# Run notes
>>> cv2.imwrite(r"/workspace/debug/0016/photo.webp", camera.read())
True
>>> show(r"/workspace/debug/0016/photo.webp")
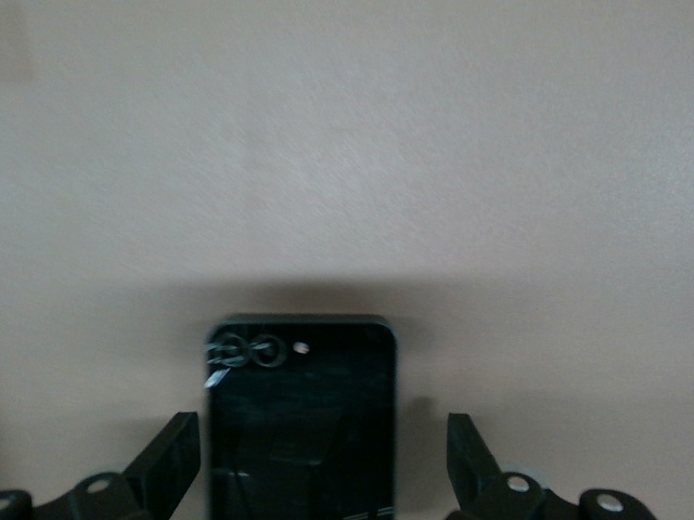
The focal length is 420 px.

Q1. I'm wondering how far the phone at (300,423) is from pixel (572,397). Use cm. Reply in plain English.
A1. ~11.7 cm

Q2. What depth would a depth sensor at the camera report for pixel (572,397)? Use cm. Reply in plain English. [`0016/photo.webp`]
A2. Close to 18.0 cm.

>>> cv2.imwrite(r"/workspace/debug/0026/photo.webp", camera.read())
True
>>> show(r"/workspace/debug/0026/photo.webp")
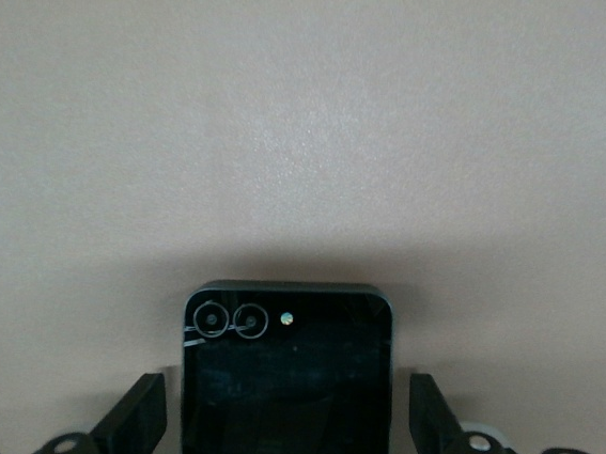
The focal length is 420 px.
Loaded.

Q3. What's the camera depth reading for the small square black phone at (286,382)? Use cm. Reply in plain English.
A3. It's roughly 13.5 cm from the lens.

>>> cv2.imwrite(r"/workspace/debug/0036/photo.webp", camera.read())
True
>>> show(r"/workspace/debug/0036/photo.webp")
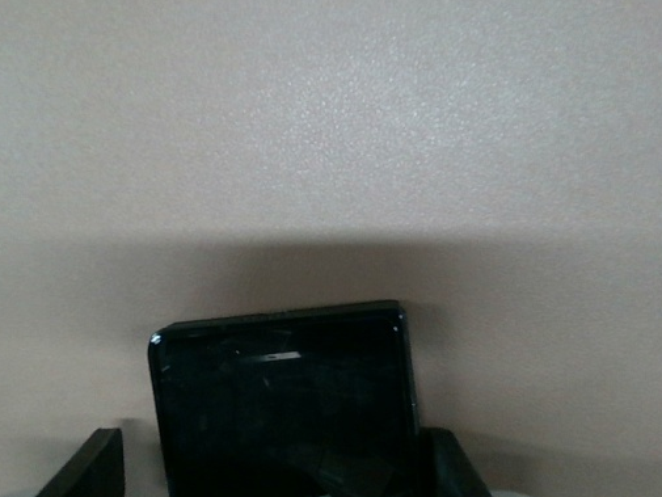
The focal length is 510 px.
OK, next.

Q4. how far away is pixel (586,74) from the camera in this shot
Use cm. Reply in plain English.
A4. Maybe 13.0 cm.

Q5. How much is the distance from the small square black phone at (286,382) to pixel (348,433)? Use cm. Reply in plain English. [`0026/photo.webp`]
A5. About 2.6 cm, straight-line.

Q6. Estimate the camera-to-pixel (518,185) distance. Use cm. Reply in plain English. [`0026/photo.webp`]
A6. Close to 15.2 cm.

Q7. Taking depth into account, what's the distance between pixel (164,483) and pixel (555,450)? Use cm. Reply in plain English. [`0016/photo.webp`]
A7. That's roughly 15.6 cm.

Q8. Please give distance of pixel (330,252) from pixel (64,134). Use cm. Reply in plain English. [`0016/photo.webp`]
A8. I get 11.2 cm.

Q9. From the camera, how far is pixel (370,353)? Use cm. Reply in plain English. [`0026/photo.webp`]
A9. About 13.4 cm from the camera.

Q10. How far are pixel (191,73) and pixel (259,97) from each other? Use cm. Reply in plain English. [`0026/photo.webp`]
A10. Somewhere around 2.6 cm.

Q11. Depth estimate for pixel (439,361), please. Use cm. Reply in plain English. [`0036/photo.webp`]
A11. 14.2 cm from the camera.

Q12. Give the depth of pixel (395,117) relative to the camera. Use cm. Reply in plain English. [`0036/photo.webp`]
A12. Approximately 13.5 cm.

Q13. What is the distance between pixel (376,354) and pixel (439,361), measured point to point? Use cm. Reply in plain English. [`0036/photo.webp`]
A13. About 2.3 cm.

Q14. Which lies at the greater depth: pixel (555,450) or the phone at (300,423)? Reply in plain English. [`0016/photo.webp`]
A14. That would be pixel (555,450).

